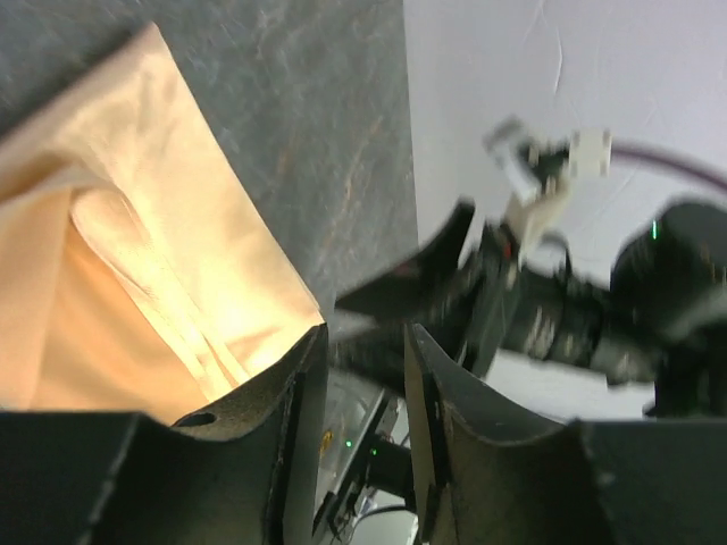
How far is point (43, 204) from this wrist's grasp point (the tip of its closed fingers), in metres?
0.142

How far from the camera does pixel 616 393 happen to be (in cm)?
76.3

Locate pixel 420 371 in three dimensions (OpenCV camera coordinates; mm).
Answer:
(12, 22, 101)

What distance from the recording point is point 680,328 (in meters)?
0.230

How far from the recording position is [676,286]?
0.215m

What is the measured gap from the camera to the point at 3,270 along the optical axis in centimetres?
17.0

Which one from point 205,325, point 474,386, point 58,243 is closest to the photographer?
point 474,386

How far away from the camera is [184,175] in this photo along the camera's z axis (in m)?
0.244

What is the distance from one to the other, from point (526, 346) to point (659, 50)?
0.377 metres

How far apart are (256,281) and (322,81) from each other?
0.555 feet

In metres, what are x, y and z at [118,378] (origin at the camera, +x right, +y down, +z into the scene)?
(-0.124, 0.052, 0.218)

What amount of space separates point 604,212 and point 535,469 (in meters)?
0.612

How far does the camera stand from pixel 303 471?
0.301ft

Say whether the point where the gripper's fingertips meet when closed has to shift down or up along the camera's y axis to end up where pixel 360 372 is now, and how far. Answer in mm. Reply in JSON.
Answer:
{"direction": "down", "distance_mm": 40}

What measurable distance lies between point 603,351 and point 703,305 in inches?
2.33

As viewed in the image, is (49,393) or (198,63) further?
(198,63)

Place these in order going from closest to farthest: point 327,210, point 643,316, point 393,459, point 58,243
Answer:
1. point 58,243
2. point 643,316
3. point 327,210
4. point 393,459

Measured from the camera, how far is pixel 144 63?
21.0 cm

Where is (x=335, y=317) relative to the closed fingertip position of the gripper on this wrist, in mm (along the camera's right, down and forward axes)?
(-33, 25, 304)

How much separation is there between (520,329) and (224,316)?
18.4 centimetres

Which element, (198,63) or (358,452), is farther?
(358,452)

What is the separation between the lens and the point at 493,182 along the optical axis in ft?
1.962

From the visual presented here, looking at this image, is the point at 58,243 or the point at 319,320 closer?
the point at 58,243

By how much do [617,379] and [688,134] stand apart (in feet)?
1.177

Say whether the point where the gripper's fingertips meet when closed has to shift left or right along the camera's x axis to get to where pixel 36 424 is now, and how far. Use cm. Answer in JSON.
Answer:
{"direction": "left", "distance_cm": 2.3}

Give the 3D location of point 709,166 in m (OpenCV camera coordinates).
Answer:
(0.376, -0.120, 0.488)

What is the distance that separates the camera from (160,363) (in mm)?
242
